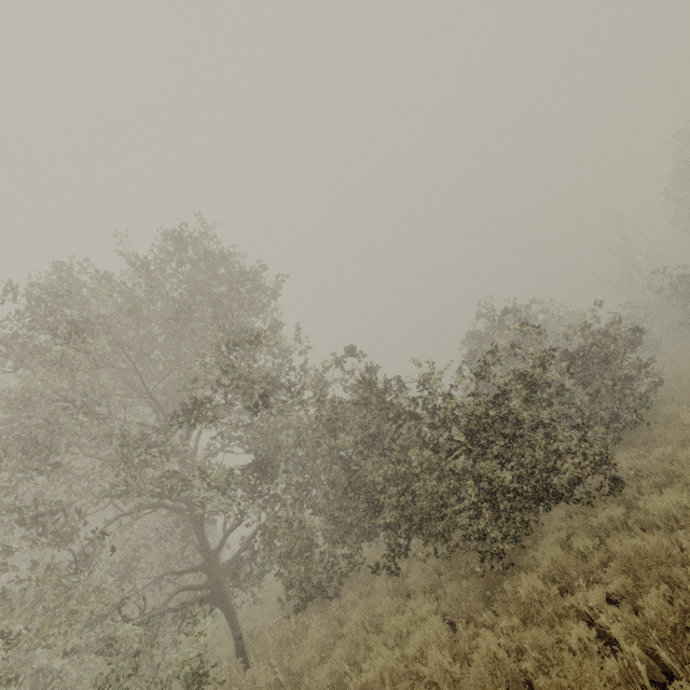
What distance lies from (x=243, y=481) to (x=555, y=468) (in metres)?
7.37

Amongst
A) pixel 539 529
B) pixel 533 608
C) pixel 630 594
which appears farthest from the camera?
pixel 539 529

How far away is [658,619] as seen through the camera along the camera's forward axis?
378 centimetres

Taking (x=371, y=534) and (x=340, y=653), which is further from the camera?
(x=371, y=534)

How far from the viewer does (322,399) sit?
8477 millimetres

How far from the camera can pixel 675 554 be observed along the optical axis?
4898 mm

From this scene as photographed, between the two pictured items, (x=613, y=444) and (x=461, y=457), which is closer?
(x=461, y=457)

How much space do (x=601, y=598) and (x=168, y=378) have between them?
43.0 ft

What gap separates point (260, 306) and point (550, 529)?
30.9ft

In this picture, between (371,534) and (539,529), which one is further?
(371,534)

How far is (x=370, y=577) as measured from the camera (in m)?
10.2

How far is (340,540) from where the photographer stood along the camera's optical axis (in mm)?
9945

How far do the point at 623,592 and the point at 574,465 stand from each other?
2198 mm

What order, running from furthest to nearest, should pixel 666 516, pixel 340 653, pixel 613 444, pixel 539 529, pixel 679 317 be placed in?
pixel 679 317, pixel 613 444, pixel 539 529, pixel 340 653, pixel 666 516

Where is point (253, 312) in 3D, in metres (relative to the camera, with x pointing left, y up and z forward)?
(2.88, 1.04, 10.89)

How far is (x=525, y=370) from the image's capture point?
25.7ft

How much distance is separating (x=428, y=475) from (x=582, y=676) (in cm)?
454

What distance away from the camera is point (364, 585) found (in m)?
10.1

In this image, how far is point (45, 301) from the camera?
25.8 ft

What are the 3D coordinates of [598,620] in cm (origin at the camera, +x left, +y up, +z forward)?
(-344, -373, 468)

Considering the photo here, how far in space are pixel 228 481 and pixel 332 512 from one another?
4284 millimetres

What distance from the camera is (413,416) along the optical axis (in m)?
8.59
